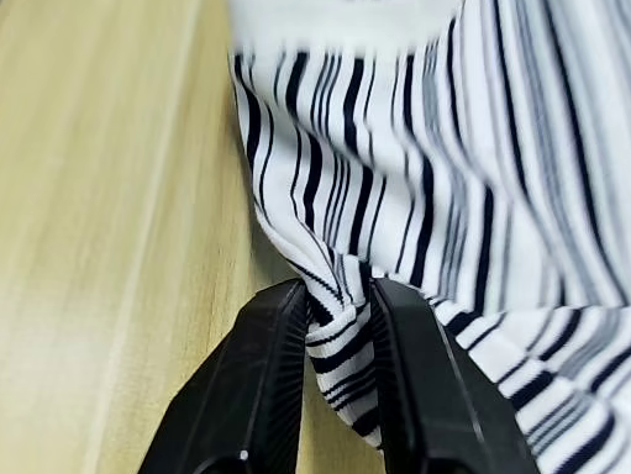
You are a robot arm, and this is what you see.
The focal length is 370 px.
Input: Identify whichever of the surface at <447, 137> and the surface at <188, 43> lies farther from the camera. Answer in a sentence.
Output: The surface at <188, 43> is the farther one.
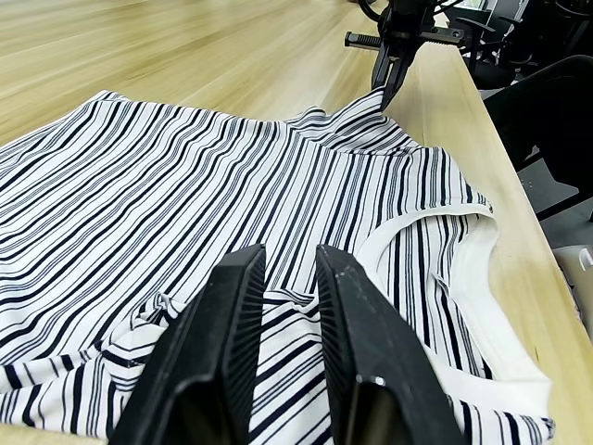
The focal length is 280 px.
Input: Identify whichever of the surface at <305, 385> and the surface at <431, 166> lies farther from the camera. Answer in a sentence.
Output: The surface at <431, 166> is the farther one.
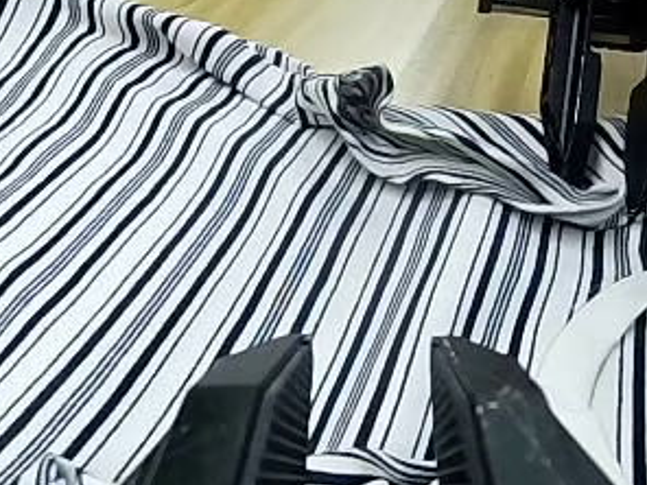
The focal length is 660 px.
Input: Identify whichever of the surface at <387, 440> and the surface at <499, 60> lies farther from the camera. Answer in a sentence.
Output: The surface at <499, 60> is the farther one.
